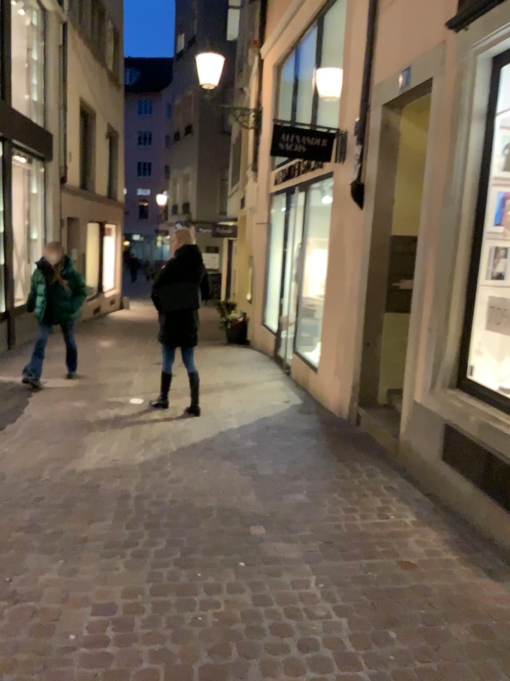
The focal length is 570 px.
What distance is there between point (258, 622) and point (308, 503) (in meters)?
1.23

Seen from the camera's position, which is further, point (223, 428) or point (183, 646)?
point (223, 428)

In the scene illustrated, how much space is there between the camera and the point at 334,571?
2604 mm

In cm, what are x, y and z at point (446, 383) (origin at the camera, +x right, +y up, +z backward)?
(124, -32, -366)

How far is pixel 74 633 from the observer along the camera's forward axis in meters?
2.12

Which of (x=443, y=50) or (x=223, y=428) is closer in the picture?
(x=443, y=50)

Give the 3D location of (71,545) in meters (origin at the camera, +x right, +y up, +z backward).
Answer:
(-0.89, -1.03, -2.76)

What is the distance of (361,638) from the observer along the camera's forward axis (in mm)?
2131

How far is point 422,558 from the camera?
9.02ft

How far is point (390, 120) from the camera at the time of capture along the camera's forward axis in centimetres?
467

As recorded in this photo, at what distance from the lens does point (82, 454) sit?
4.06 metres

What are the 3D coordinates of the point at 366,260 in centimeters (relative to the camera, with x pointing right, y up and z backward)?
(98, 63, -493)

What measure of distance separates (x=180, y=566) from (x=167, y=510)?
62 cm

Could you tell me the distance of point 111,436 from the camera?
14.9ft

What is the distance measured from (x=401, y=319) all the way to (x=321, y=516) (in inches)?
88.2

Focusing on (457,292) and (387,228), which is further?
(387,228)

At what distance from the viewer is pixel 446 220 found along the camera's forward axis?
357 centimetres

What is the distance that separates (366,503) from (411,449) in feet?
2.16

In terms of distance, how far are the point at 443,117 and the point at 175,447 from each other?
2.97 metres

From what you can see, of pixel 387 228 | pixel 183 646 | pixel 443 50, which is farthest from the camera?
pixel 387 228

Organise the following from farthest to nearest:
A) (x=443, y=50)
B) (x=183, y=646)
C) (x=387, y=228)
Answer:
1. (x=387, y=228)
2. (x=443, y=50)
3. (x=183, y=646)

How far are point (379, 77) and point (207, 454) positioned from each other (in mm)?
3343

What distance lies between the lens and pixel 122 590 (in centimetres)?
240
